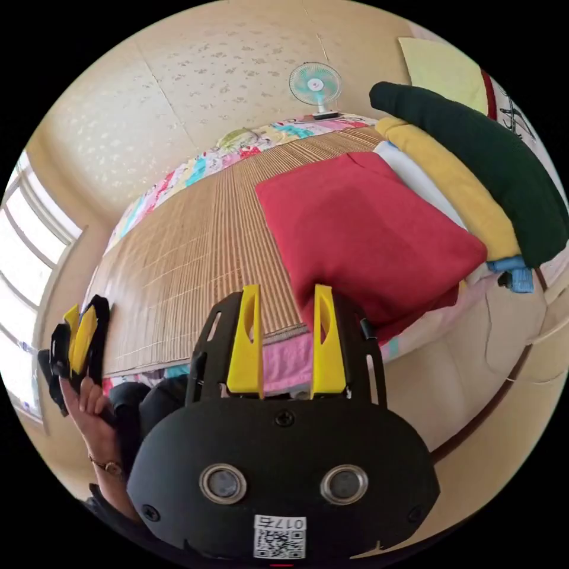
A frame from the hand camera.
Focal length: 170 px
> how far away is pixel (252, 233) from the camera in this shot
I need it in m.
Somewhere near 0.360 m.
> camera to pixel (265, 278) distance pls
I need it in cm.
Close to 28.8 cm.
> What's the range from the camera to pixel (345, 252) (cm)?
About 18.0 cm.
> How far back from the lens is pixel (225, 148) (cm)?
97.6 cm from the camera.
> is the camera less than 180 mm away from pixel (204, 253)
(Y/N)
N.
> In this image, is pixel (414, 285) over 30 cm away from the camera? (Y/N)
N.
